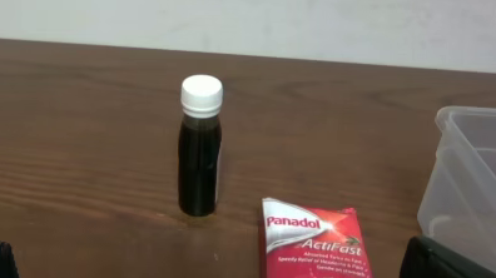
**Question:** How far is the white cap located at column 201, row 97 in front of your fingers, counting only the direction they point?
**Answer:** around 19.0 cm

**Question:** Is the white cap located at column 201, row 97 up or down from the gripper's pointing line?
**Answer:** down

